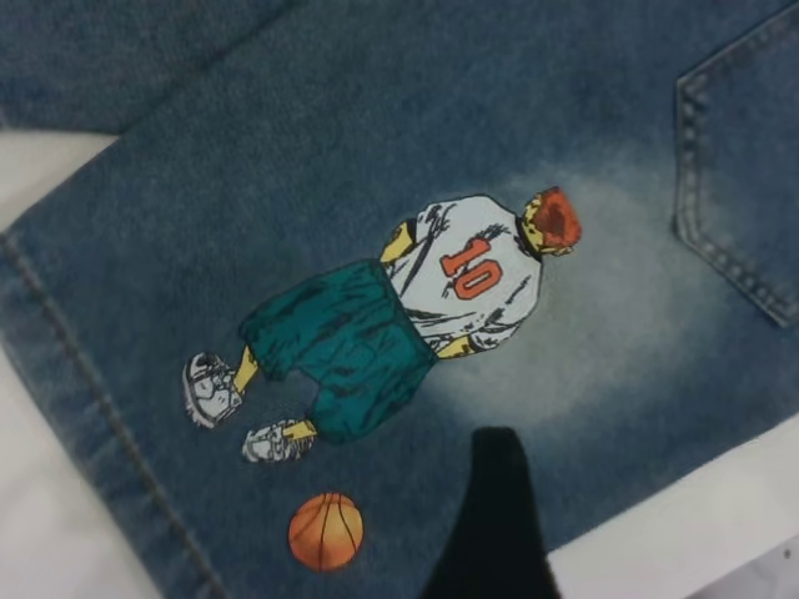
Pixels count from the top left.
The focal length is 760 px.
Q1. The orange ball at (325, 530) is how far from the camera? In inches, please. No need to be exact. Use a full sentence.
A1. The camera is separated from the orange ball at (325, 530) by 10 in.

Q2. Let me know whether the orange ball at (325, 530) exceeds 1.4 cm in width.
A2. yes

